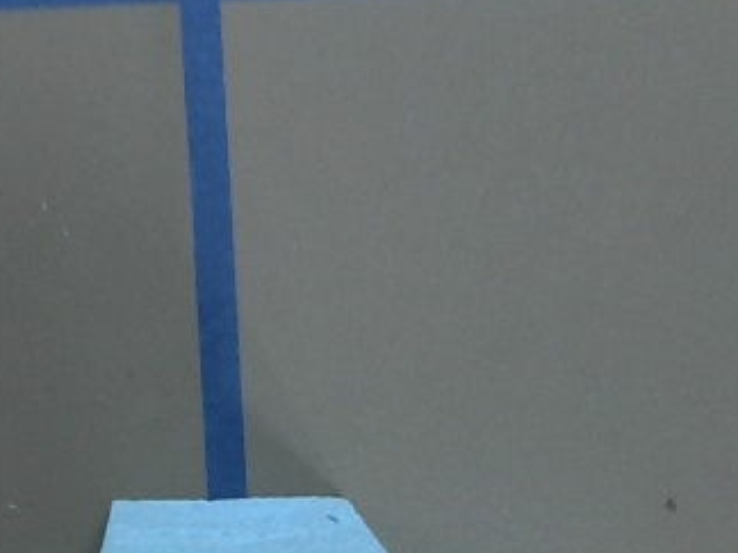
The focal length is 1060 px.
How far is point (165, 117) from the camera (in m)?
0.259
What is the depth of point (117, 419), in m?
0.259
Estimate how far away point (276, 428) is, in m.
0.262
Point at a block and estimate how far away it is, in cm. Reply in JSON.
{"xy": [324, 551], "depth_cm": 21.0}
